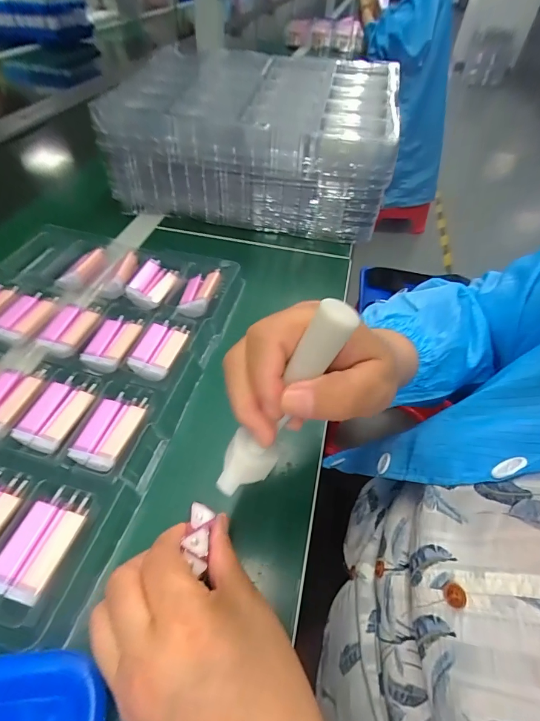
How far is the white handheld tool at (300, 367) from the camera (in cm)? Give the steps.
Edges: (342, 302), (227, 496)
True span across the view: about 11.7 cm
Span in the image = sqrt((342 - 227)^2 + (496 - 302)^2) = 226 px
Focal length: about 370 px
Depth = focal length * true span / span in the image = 370 * 11.7 / 226 = 19.2 cm
